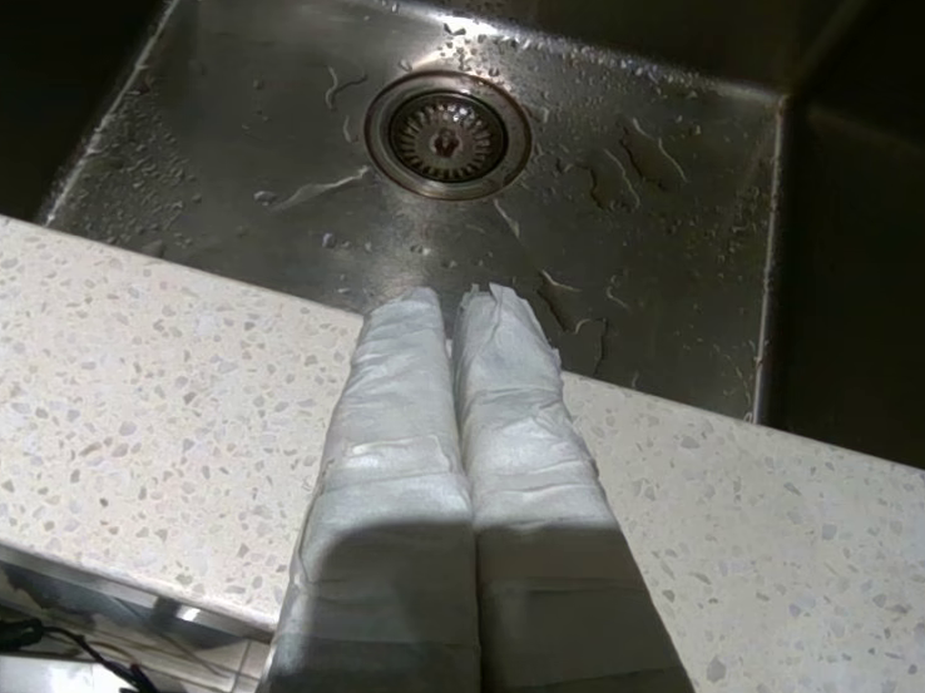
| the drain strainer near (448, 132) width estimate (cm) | 12 |
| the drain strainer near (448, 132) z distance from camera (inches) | 23 |
